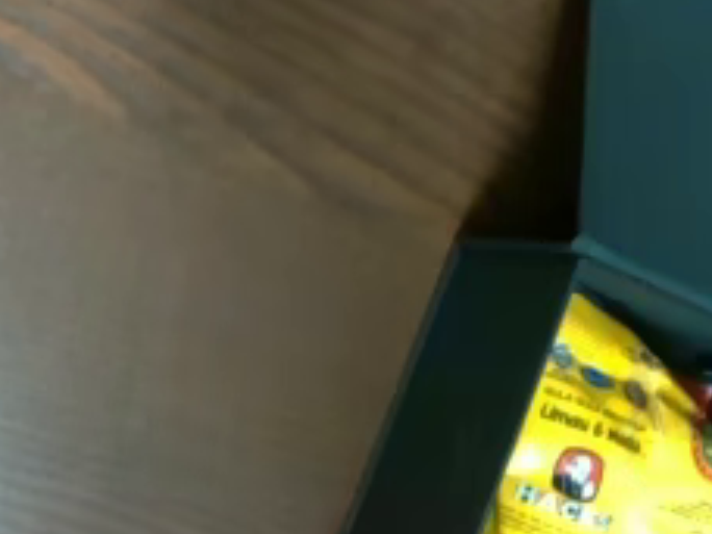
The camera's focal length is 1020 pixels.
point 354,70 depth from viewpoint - 38 centimetres
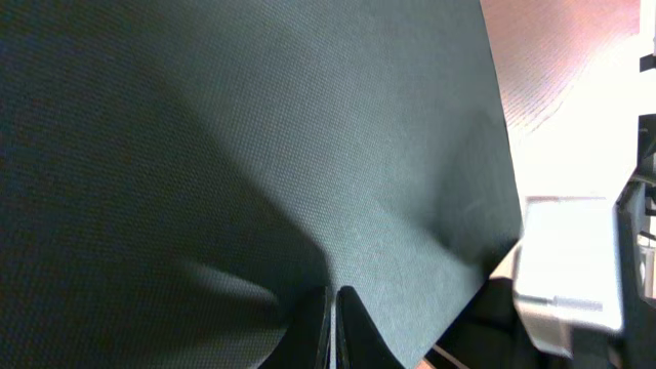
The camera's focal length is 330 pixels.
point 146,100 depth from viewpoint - 7 centimetres
